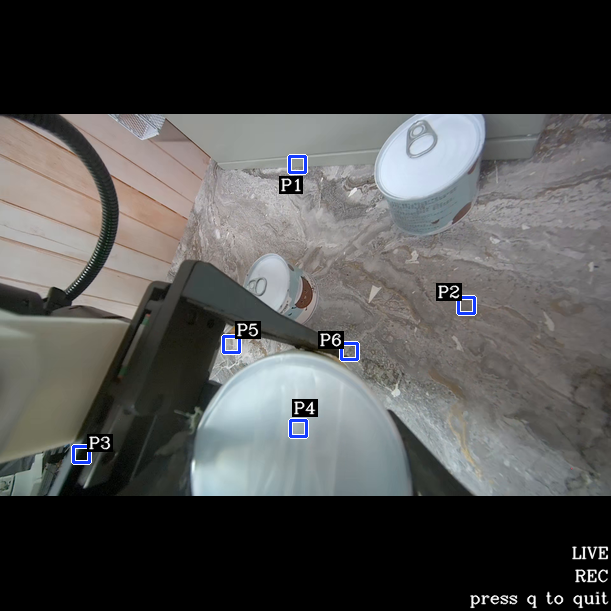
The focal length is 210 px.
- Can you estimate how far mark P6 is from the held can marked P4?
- 6.9 inches or so.
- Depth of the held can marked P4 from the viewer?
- I'd say 2.8 inches.
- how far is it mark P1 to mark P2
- Approximately 11.9 inches.
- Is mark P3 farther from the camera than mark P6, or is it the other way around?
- Mark P6 is the farther one.
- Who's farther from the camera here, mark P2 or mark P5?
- Mark P5, it's more distant.
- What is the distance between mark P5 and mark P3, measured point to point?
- Somewhere around 10.4 inches.
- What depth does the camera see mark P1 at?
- Estimated at 13.6 inches.
